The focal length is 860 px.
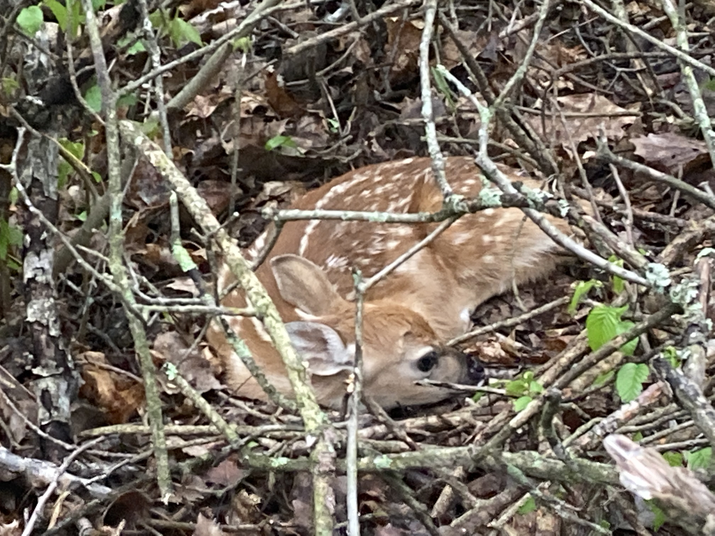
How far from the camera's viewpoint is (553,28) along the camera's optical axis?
5.63 metres

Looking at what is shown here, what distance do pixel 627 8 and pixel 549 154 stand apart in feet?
7.89

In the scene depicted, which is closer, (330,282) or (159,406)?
(159,406)

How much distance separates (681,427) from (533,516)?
27.7 inches

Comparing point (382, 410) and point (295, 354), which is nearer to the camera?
point (295, 354)

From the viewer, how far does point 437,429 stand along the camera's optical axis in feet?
10.7

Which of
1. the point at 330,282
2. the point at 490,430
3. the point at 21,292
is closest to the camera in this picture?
the point at 490,430

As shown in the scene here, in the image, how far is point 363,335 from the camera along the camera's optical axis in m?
3.94

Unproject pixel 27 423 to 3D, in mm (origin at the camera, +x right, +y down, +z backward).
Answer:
(-1121, 530, -2918)

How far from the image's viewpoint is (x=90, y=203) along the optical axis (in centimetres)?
349

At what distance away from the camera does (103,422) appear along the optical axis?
338cm

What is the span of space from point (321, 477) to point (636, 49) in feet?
12.3

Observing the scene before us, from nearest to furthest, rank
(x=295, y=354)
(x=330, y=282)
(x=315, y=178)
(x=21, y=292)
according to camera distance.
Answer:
1. (x=295, y=354)
2. (x=21, y=292)
3. (x=330, y=282)
4. (x=315, y=178)

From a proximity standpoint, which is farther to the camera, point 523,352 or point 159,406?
point 523,352

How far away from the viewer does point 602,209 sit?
14.0 ft

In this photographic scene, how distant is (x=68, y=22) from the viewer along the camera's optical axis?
2729 millimetres

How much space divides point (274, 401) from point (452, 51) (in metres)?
3.66

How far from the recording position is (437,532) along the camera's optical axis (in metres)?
2.47

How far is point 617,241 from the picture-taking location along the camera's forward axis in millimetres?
1909

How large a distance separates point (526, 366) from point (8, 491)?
6.92ft

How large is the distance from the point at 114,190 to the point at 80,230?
1020mm

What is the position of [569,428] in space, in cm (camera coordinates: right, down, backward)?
(75, 57, -305)

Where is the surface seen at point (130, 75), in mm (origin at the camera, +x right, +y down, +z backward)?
(-1087, -923, -4117)
